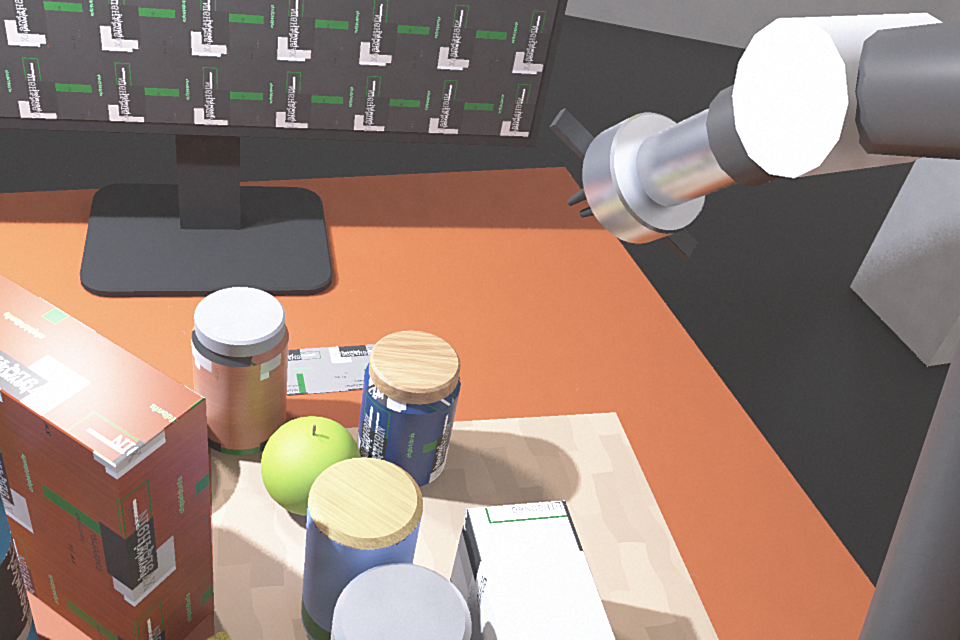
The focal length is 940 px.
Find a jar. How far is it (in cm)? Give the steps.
Pixel: (410, 403)
Endpoints: (362, 397), (454, 416)
Size in the image = sqrt((454 - 362)^2 + (416 - 397)^2) = 94 px
Physical size ≈ 6.6 cm
Depth = focal length * physical size / size in the image = 940 * 6.6 / 94 = 66.0 cm
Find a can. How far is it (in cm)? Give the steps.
Pixel: (355, 532)
Endpoints: (305, 546), (414, 553)
Size in the image = sqrt((414 - 305)^2 + (553 - 546)^2) = 109 px
Physical size ≈ 6.3 cm
Depth = focal length * physical size / size in the image = 940 * 6.3 / 109 = 54.3 cm
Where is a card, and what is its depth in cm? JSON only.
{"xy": [327, 369], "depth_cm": 78.6}
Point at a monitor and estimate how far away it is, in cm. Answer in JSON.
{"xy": [262, 92], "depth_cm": 80.2}
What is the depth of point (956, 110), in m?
0.37
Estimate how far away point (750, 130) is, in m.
0.48
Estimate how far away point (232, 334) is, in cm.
63.2
